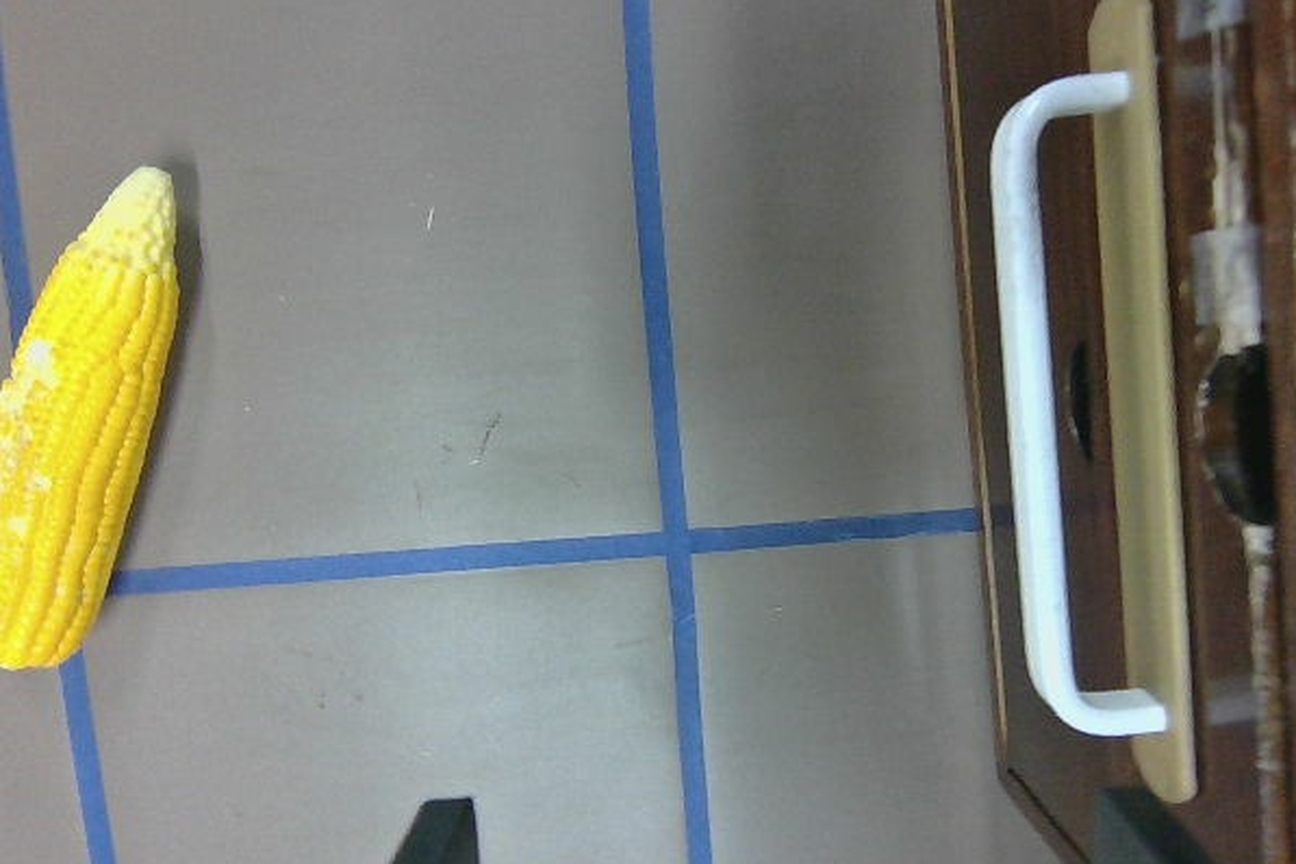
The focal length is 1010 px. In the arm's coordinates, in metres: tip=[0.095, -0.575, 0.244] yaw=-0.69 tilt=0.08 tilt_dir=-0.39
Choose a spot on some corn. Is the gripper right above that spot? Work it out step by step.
Corn: pixel (79, 396)
Going straight down, the gripper lands at: (689, 541)
Offset right in the image ≈ -0.210 m
Offset up in the image ≈ 0.066 m
Image right, in the arm's axes = (cos(yaw), sin(yaw)) = (cos(-0.69), sin(-0.69)) = (0.771, -0.637)
Image up, in the arm's axes = (-sin(yaw), cos(yaw)) = (0.637, 0.771)
Move = offset right × image right + offset up × image up = -0.210 × (0.771, -0.637) + 0.066 × (0.637, 0.771) = (-0.120, 0.185) m
New position = tip + move = (0.095, -0.575) + (-0.120, 0.185) = (-0.025, -0.390) m
Distance to move = √((-0.120)² + 0.185²) = 0.221 m
Lined up (within 0.02 m)? 0.221 ≥ 0.02, so no
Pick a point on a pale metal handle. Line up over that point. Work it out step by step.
Pale metal handle: pixel (1125, 710)
Going straight down, the gripper lands at: (689, 541)
Offset right in the image ≈ 0.101 m
Offset up in the image ≈ -0.019 m
Image right, in the arm's axes = (cos(yaw), sin(yaw)) = (cos(-0.69), sin(-0.69)) = (0.771, -0.637)
Image up, in the arm's axes = (-sin(yaw), cos(yaw)) = (0.637, 0.771)
Move = offset right × image right + offset up × image up = 0.101 × (0.771, -0.637) + (-0.019) × (0.637, 0.771) = (0.066, -0.079) m
New position = tip + move = (0.095, -0.575) + (0.066, -0.079) = (0.161, -0.654) m
Distance to move = √(0.066² + (-0.079)²) = 0.103 m
Lined up before the move (within 0.02 m)? 0.103 ≥ 0.02, so no
